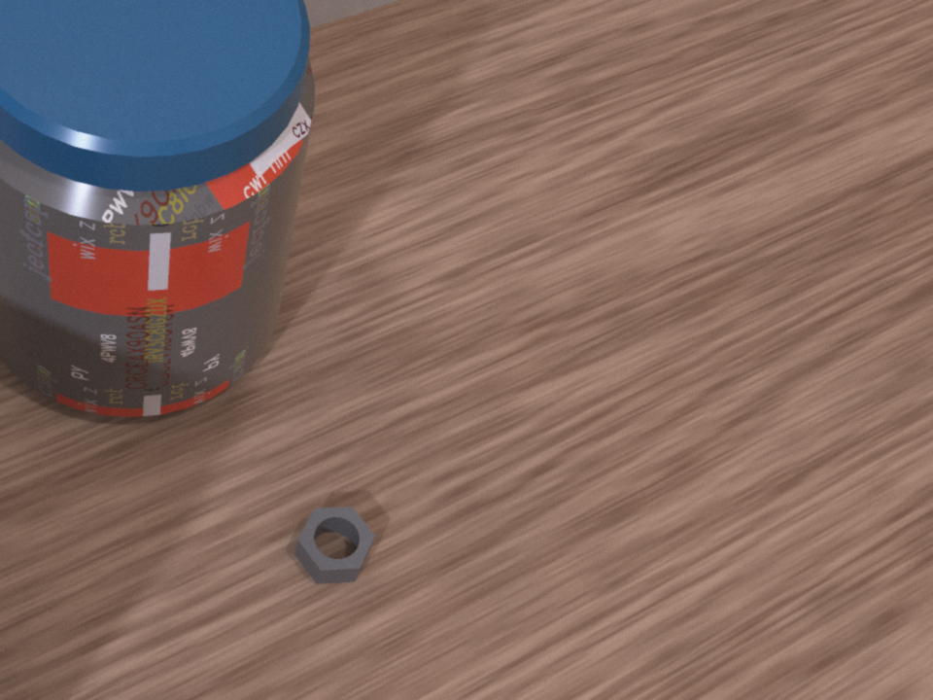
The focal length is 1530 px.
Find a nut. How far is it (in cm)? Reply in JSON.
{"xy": [344, 526], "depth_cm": 36.9}
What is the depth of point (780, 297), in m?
0.438
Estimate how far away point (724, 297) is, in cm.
43.4
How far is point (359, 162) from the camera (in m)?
0.433
